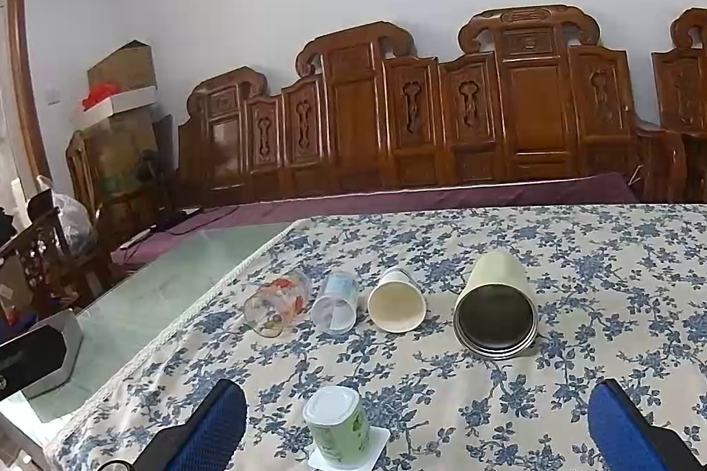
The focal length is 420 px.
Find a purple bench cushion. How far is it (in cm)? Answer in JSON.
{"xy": [608, 187], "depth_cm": 124.8}
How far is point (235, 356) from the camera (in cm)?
52.9
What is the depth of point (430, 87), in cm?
150.3
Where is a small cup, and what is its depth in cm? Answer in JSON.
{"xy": [394, 304], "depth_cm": 52.4}
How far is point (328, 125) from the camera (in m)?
1.66
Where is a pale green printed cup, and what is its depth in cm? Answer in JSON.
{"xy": [333, 412], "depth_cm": 32.8}
